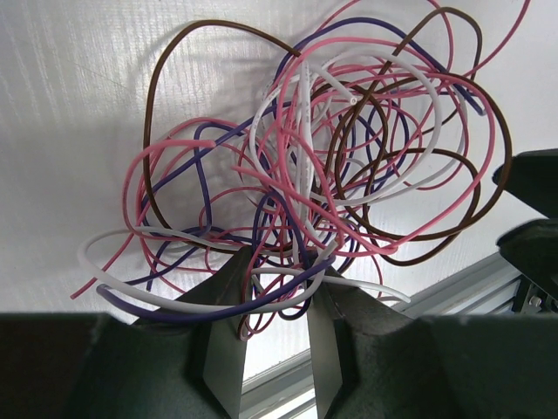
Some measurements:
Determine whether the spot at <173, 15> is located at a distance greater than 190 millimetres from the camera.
Nope.
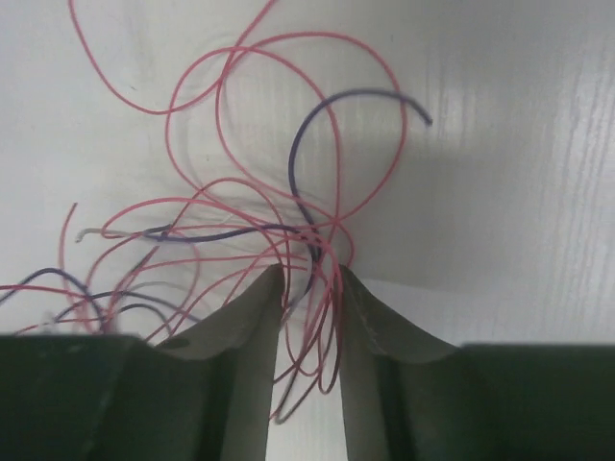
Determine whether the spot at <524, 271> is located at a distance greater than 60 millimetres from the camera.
Yep.
